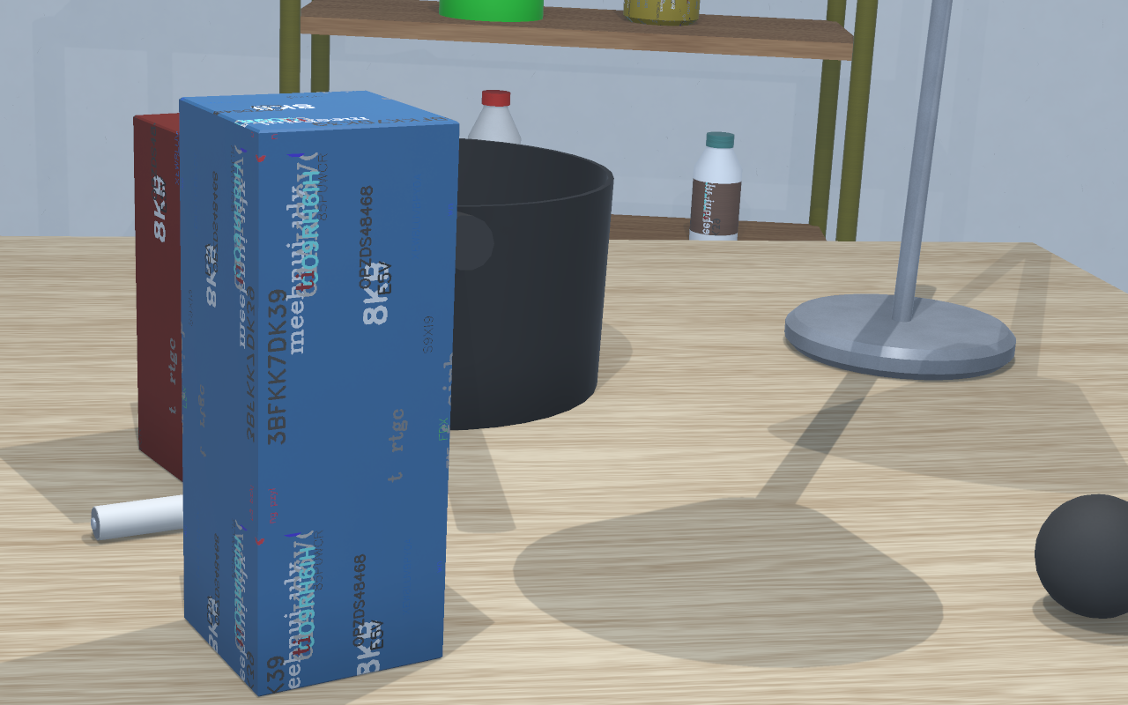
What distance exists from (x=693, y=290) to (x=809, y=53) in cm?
70.7

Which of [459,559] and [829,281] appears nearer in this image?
[459,559]

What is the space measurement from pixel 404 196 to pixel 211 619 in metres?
0.176

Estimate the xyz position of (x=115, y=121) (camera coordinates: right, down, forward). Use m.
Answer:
(-0.833, -0.430, 3.456)

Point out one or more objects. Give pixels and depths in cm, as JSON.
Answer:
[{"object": "battery", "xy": [137, 517], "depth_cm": 77.4}]

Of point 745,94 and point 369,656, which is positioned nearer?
point 369,656

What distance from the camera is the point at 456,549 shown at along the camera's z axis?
783 millimetres

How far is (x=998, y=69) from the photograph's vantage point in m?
3.407

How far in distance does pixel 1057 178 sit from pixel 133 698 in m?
3.049

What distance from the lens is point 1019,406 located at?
40.08 inches

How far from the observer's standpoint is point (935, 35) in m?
1.098

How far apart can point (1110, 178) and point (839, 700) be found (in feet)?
9.768

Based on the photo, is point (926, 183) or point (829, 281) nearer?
point (926, 183)

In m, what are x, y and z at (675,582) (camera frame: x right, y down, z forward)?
(0.046, 0.094, 0.760)

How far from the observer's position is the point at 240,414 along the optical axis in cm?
63.0

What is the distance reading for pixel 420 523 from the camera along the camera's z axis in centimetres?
66.1

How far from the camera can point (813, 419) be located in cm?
97.9

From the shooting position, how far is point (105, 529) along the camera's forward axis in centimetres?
76.8
